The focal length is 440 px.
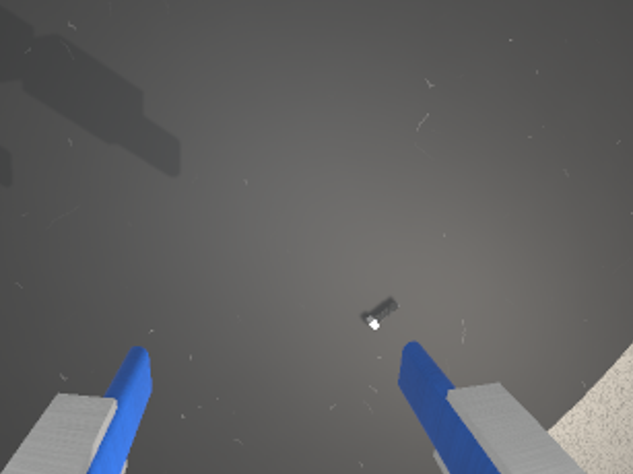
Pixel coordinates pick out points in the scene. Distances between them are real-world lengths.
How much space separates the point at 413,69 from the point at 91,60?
211 millimetres

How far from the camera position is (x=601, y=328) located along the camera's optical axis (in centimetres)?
36.7

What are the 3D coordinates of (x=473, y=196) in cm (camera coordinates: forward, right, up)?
(30.6, 11.4, 2.8)

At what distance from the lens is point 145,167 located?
25.7 centimetres

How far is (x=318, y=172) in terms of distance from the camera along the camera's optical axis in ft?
0.917

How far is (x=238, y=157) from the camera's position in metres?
0.267

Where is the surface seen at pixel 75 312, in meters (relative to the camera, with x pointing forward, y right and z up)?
(0.266, -0.163, -0.053)

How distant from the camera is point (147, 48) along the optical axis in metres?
0.241

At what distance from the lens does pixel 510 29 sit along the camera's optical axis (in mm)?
287

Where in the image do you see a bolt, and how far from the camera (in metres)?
(382,316), 0.303 metres

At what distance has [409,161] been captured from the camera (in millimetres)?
291

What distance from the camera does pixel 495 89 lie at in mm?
293
